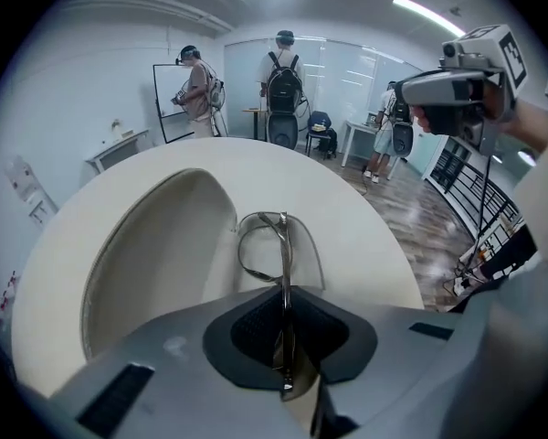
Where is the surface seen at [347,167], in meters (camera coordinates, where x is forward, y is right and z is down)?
(2.151, 1.280, -0.912)

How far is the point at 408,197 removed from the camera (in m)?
1.606

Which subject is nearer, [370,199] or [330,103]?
[370,199]

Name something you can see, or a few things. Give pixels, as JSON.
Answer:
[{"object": "open glasses case", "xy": [161, 251]}]

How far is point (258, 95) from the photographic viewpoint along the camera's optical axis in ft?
8.106

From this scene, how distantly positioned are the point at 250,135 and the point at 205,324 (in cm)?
389.7

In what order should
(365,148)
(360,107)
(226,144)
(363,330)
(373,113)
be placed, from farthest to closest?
(365,148), (360,107), (373,113), (226,144), (363,330)

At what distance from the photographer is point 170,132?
6.340 feet

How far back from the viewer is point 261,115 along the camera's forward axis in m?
2.670

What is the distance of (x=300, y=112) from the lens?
2.529 metres

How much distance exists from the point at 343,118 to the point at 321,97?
65.3 centimetres

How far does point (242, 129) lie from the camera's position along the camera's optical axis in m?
3.149

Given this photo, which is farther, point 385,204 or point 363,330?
point 385,204

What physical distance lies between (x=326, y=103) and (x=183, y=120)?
2853mm

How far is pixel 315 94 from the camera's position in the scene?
86.26 inches

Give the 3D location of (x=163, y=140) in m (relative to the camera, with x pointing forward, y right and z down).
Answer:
(1.940, -2.001, -1.417)

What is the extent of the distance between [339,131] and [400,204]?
2.096 metres

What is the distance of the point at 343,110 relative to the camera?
2.225 metres
